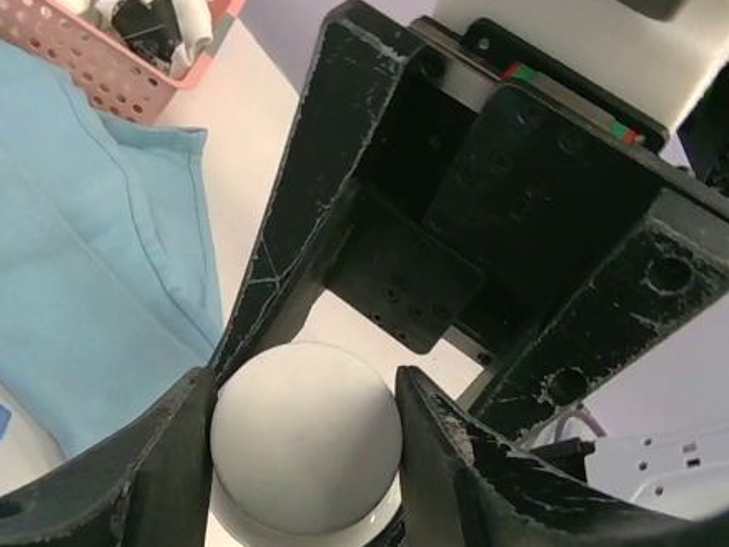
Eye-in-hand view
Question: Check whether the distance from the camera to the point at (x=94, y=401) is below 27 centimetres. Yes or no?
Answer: no

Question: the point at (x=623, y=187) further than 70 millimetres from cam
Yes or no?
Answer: yes

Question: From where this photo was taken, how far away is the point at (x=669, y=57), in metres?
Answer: That's 0.134 metres.

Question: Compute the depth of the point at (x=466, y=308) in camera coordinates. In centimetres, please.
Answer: The point at (x=466, y=308) sits about 18.7 centimetres away.

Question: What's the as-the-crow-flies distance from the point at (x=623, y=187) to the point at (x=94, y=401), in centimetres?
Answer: Estimated: 33.7 centimetres.

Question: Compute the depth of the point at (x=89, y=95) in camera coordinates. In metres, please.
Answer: Around 0.507 metres.

